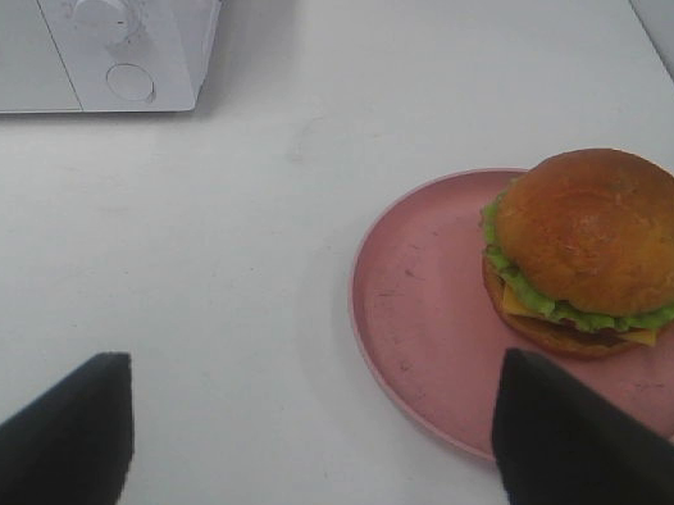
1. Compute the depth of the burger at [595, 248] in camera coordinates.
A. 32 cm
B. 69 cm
A
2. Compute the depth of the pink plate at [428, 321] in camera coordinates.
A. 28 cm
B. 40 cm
B
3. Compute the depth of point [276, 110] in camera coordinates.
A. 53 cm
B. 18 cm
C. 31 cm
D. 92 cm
A
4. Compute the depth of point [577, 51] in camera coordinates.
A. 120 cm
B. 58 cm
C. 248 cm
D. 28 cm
B
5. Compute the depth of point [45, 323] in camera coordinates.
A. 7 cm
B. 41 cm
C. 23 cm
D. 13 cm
B
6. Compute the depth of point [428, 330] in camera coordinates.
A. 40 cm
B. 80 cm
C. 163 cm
A
